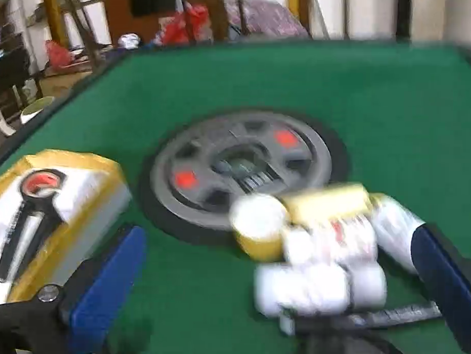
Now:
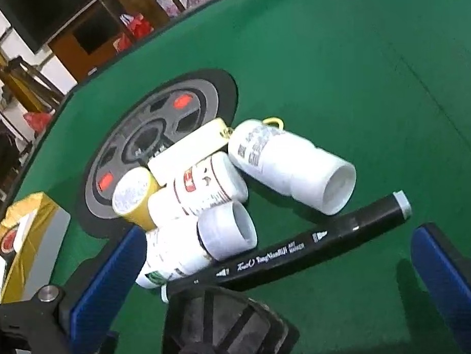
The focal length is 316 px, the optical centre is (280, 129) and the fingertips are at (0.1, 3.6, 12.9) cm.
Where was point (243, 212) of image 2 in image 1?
[383, 276]
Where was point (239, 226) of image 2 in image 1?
[382, 286]
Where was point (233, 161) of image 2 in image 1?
[376, 230]
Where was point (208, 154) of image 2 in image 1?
[356, 217]
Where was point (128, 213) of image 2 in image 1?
[251, 237]
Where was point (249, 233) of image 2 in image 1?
[385, 292]
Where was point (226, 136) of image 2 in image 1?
[368, 205]
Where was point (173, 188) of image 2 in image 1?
[322, 236]
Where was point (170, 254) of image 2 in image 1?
[318, 294]
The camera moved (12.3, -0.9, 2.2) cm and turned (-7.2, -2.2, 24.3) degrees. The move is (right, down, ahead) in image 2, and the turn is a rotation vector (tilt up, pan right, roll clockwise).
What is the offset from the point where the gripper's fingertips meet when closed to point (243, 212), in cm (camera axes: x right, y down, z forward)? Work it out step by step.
Match in image 1: (383, 276)
Lens distortion: too large to triangulate
Depth ≈ 16.9 cm
Right of the camera ≈ -2.1 cm
Down from the camera ≈ 4.6 cm
From the fingertips = (right, down, depth) - fingertips = (-2.1, 4.6, 16.9) - (0.1, 3.6, 12.9) = (-2.2, 1.0, 4.0) cm
Would closing now pinch that exact spot? no
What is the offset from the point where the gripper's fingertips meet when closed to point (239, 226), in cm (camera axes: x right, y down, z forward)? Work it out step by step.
Match in image 1: (382, 286)
Lens distortion: too large to triangulate
Depth ≈ 15.6 cm
Right of the camera = (x - centre x) · depth / focal length = (239 - 280) · 15.6 / 316 = -2.0 cm
Down from the camera = (y - centre y) · depth / focal length = (226 - 129) · 15.6 / 316 = 4.8 cm
From the fingertips = (right, down, depth) - fingertips = (-2.0, 4.8, 15.6) - (0.1, 3.6, 12.9) = (-2.1, 1.2, 2.7) cm
Would closing now pinch that exact spot? no
